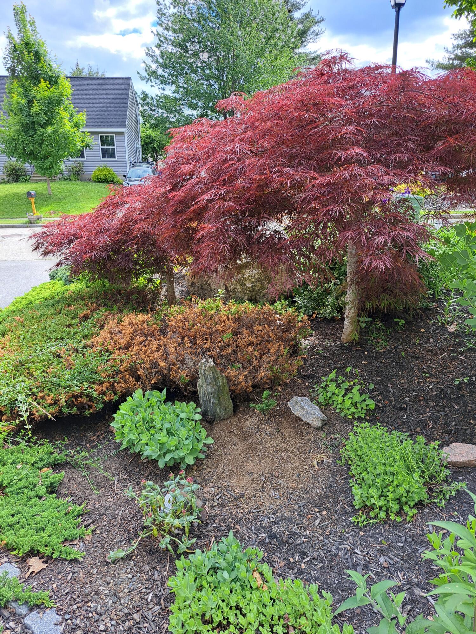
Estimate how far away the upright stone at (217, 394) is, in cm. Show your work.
Edge pixels: (206, 359), (219, 420)
Physical size ≈ 39.5 cm
Size in the image = sqrt((219 - 206)^2 + (420 - 359)^2) = 62 px
Focal length ≈ 440 px
Depth = focal length * physical size / size in the image = 440 * 39.5 / 62 = 280.3 cm
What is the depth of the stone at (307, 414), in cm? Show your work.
Edge pixels: (292, 398), (323, 424)
Physical size ≈ 26.3 cm
Size in the image = sqrt((323 - 292)^2 + (424 - 398)^2) = 40 px
Depth = focal length * physical size / size in the image = 440 * 26.3 / 40 = 289.3 cm
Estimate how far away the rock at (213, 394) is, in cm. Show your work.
Edge pixels: (205, 358), (218, 420)
Physical size ≈ 39.9 cm
Size in the image = sqrt((218 - 205)^2 + (420 - 358)^2) = 63 px
Depth = focal length * physical size / size in the image = 440 * 39.9 / 63 = 278.7 cm
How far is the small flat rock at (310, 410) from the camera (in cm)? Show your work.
Edge pixels: (292, 398), (323, 424)
Physical size ≈ 26.3 cm
Size in the image = sqrt((323 - 292)^2 + (424 - 398)^2) = 40 px
Depth = focal length * physical size / size in the image = 440 * 26.3 / 40 = 289.3 cm
